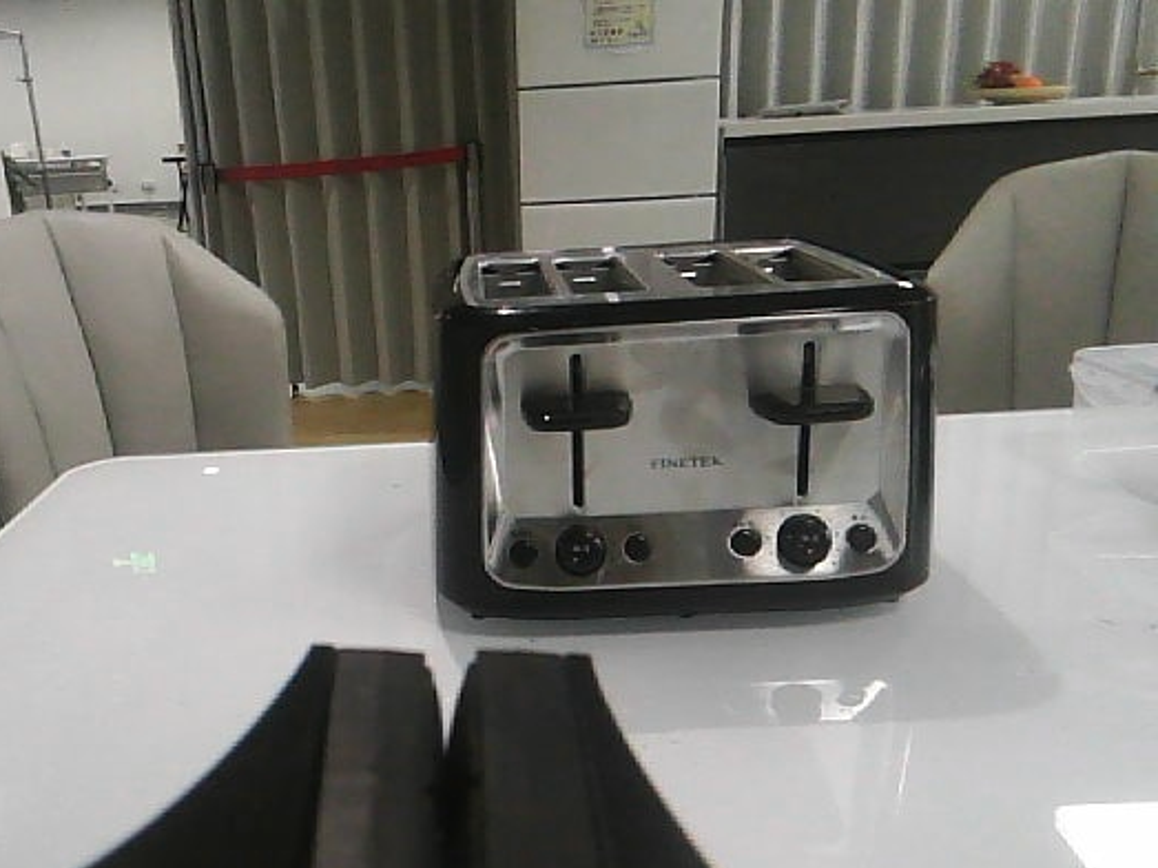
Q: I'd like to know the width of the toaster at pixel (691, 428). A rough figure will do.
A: 25 centimetres
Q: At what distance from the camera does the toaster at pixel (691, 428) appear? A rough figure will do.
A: 55 centimetres
